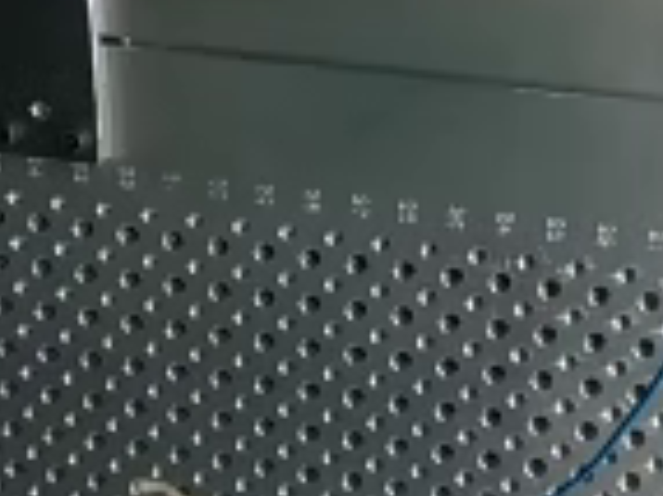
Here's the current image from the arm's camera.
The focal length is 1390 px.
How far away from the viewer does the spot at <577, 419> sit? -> Roughly 0.562 metres from the viewpoint.
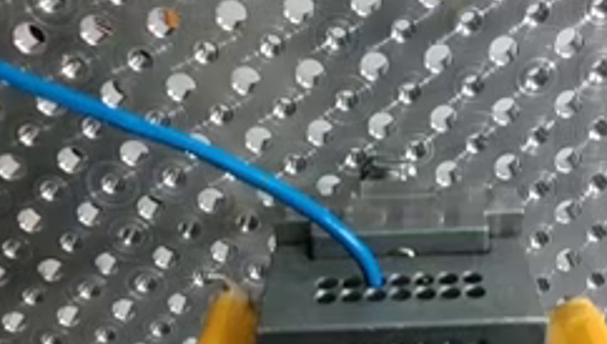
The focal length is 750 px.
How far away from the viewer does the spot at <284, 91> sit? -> Roughly 0.240 metres from the viewpoint.
